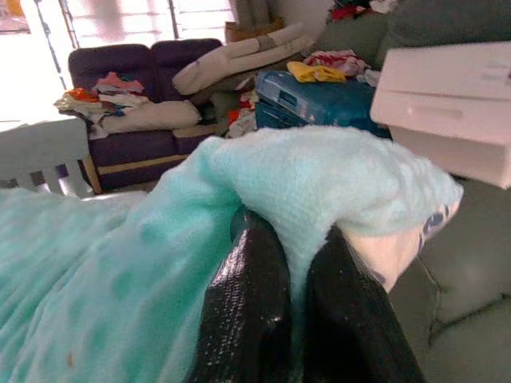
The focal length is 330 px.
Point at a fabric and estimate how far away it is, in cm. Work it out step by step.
Location: (306, 73)
Edges: (291, 71), (342, 71)
Size in pixels = 342 - 291 = 51 px
Real size ≈ 19.3 cm
Distance = focal length * real size / size in pixels = 330 * 19.3 / 51 = 124.9 cm
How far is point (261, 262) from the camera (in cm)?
6.3
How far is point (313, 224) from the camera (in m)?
0.067
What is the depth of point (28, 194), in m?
0.250
